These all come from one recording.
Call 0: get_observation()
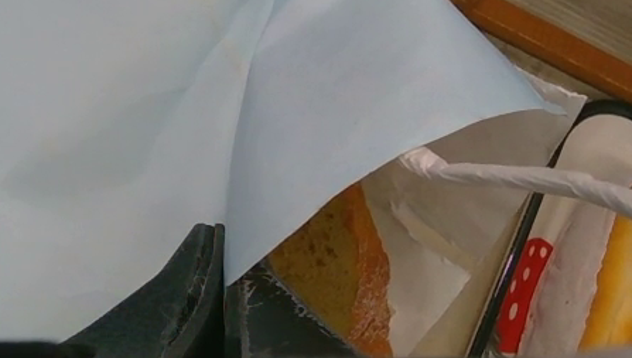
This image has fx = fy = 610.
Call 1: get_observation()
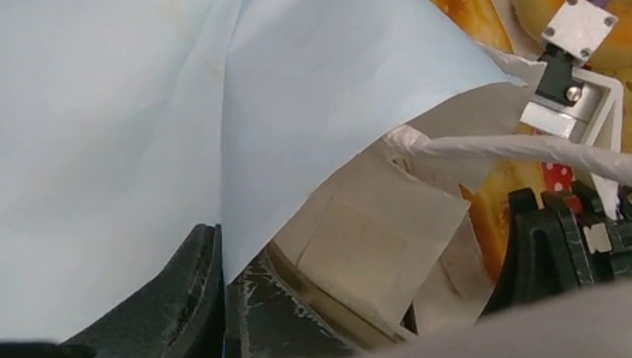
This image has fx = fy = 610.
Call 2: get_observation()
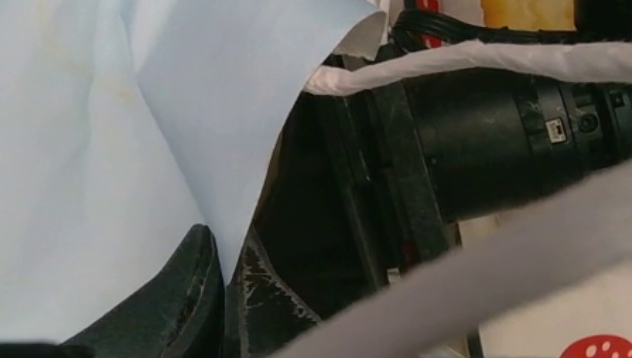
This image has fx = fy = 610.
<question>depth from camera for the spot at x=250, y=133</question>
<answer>Approximately 14.8 cm</answer>
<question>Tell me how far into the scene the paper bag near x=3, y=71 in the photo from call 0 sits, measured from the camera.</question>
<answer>Approximately 25.1 cm</answer>
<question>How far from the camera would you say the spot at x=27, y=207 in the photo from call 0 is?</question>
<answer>Approximately 24.8 cm</answer>
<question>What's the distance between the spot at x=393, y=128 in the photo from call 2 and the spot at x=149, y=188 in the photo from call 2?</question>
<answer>Approximately 11.4 cm</answer>
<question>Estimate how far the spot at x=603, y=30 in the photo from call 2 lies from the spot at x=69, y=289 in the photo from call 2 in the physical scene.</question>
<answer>Approximately 21.9 cm</answer>
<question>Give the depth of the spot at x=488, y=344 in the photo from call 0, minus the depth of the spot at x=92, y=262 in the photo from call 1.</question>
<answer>8.1 cm</answer>
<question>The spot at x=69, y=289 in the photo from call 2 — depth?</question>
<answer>Approximately 25.3 cm</answer>
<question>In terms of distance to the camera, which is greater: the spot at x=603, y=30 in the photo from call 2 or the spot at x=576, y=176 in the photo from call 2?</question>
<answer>The spot at x=576, y=176 in the photo from call 2</answer>
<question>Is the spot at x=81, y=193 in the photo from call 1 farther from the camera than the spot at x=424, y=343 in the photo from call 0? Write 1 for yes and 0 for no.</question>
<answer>0</answer>
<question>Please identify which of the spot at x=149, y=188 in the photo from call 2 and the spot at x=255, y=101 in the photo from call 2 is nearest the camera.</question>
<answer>The spot at x=255, y=101 in the photo from call 2</answer>
